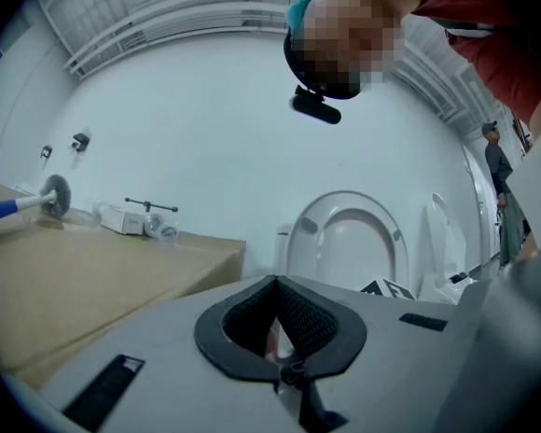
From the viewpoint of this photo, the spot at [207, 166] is 52.2 cm away.
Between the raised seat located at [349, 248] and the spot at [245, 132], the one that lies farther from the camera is the spot at [245, 132].
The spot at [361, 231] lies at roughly 31.4 cm from the camera.
